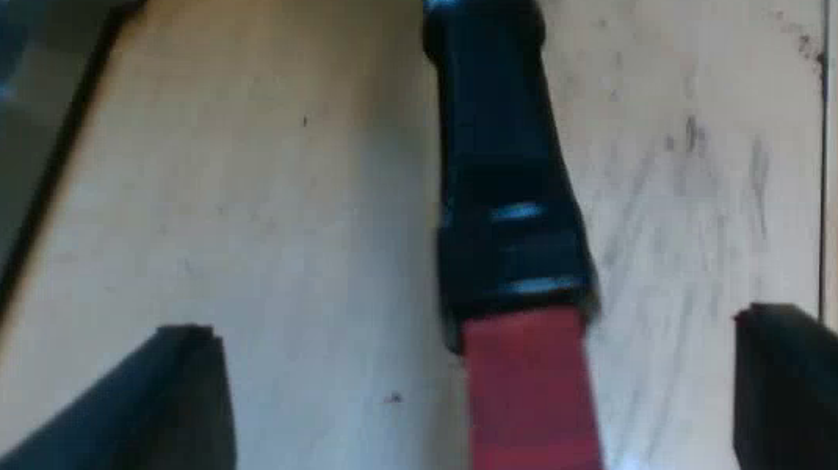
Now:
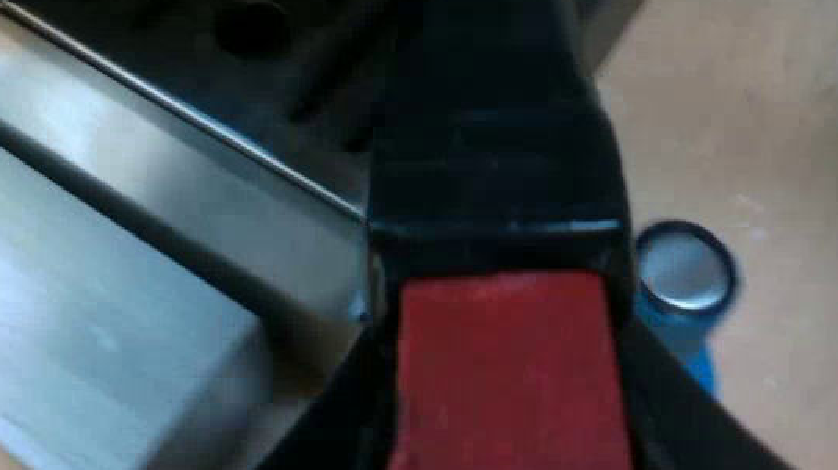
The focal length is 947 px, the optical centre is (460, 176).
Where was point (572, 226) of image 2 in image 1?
moved
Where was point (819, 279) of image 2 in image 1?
[277, 450]
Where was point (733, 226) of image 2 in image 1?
hidden
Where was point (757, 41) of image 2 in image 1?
[186, 201]
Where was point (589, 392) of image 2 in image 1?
on the gripper
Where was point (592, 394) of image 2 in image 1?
on the gripper
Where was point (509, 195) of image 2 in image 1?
moved
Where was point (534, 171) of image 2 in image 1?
moved
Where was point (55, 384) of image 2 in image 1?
out of view
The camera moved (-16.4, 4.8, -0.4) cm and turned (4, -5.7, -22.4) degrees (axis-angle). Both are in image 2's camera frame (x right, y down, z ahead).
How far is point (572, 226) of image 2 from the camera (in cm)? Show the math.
Match in image 1: it moved, so can't triangulate
Estimated depth ≈ 9.3 cm
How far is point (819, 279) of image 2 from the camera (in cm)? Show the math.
Match in image 1: (277, 450)
Lens distortion: small
Corrected for the turn = (277, 450) rotated by (-4, 5.7, 22.4) degrees = (265, 442)
Disparity in x = 265 - 819 = -554 px
Pixels from centre = 265 - 460 = -195 px
Depth = (focal length * move right - pixels from centre * move ahead) / disparity = (947 * (-16.4) - (-195) * (-0.4)) / (-554) = (-15530.8 - 78) / (-554) = -15608.8 / (-554) = 28.2 cm
